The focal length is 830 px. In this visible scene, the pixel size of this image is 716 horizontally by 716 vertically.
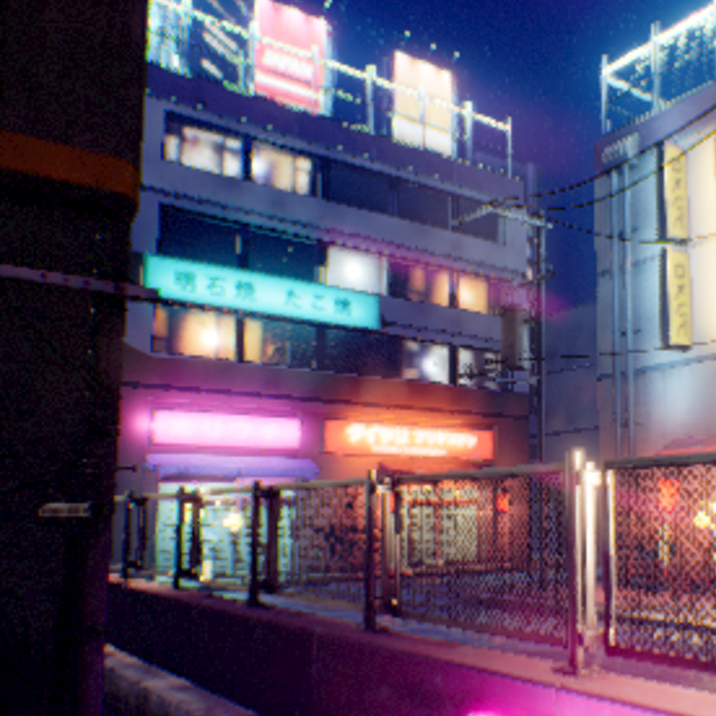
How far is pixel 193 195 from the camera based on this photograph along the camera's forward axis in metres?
28.1

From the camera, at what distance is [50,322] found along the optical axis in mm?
7815

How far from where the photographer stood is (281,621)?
24.9ft

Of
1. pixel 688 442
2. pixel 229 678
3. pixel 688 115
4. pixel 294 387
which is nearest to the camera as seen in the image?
pixel 229 678

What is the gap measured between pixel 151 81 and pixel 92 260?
2180 cm

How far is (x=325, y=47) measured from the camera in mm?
33366

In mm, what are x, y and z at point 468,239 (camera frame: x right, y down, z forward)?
(4552, -4658, 32908)

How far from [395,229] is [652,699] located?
2830cm

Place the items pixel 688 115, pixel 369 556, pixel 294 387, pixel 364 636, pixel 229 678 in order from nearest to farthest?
pixel 364 636, pixel 369 556, pixel 229 678, pixel 688 115, pixel 294 387

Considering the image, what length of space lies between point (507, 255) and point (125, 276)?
28.5m

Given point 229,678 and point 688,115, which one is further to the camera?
point 688,115

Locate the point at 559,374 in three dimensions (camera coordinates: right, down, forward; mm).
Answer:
(9909, 791, 39352)

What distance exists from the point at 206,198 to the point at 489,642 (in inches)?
743

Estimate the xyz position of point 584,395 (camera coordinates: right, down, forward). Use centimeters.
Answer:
(1071, 173, 3750)

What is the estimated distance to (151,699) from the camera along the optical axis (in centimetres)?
880

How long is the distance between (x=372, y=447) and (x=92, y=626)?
23861mm

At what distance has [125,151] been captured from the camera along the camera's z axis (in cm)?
822

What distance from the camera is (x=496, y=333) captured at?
32889 mm

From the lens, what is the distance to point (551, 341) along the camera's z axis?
40166 millimetres

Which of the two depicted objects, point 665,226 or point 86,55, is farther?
point 665,226

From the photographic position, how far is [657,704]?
3.75 m

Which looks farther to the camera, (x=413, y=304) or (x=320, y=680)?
(x=413, y=304)

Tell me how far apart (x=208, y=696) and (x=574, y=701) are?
16.3 ft
